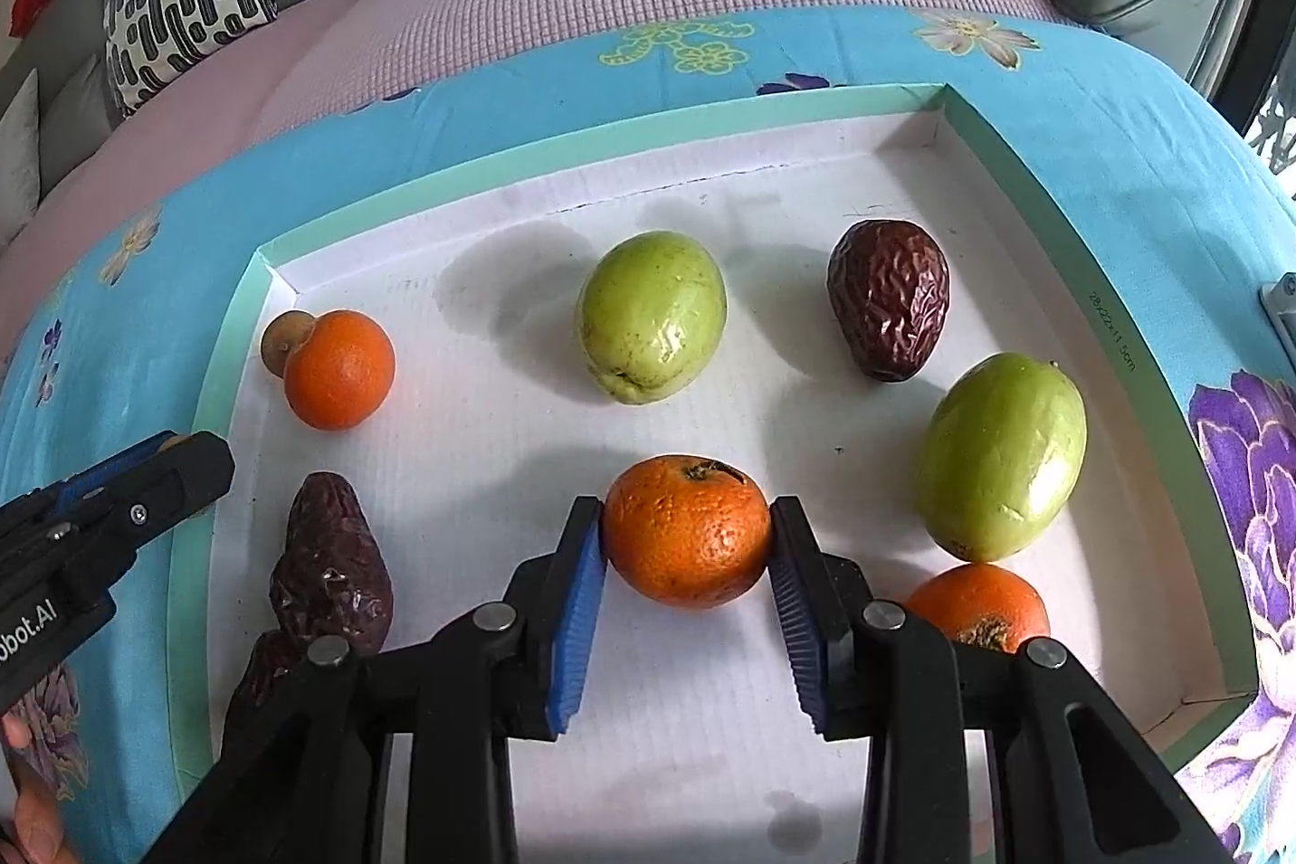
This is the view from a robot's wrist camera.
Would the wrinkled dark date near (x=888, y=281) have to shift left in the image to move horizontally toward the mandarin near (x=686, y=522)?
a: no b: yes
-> b
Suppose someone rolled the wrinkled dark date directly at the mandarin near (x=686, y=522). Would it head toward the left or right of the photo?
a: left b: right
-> a
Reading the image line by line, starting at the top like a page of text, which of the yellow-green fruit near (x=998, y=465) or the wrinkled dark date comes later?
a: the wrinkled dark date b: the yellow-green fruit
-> b
